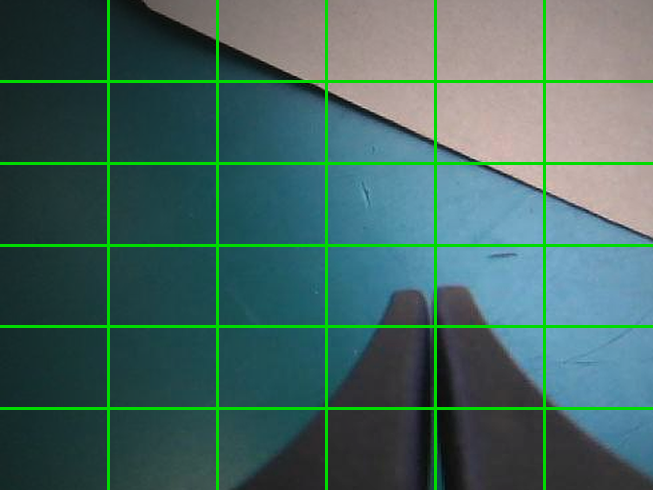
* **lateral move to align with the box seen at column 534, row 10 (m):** right by 0.042
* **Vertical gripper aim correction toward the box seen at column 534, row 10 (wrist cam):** up
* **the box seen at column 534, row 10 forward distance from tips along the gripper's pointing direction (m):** 0.153
